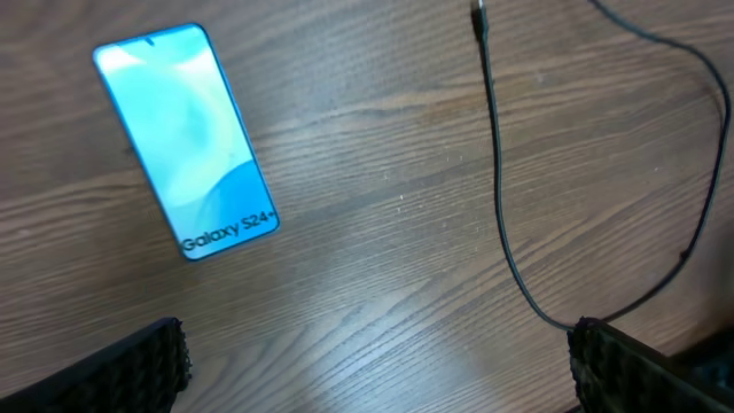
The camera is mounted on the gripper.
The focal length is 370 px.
How long do you think the phone at 162,72 is? In centimetres, please.
About 15.6cm.
In this picture, how far from the camera is the phone at 162,72? In centimetres, please.
About 25.2cm.
Quick check: width of the phone at 162,72? In centimetres, please.
About 7.4cm.
